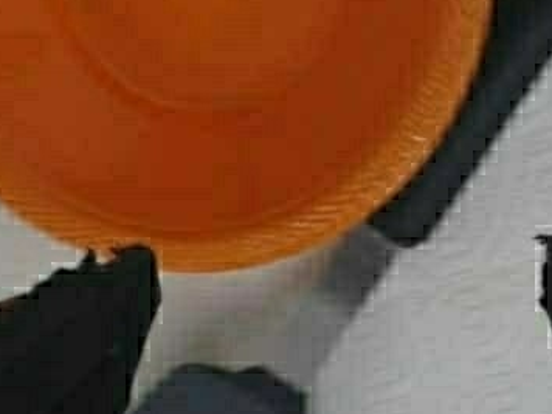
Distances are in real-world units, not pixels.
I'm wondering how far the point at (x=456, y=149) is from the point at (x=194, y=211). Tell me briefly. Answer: Somewhere around 7.6 centimeters.
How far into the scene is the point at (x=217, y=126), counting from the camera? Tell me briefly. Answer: 29.6 centimeters.
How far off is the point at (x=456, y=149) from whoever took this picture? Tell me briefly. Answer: Estimated at 27.7 centimeters.
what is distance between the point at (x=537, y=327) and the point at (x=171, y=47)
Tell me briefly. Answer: Just about 14.4 centimeters.
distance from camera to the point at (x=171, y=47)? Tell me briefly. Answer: Estimated at 29.7 centimeters.
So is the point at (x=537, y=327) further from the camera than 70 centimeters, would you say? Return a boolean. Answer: false
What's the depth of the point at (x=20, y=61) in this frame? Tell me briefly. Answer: 29.8 centimeters or so.
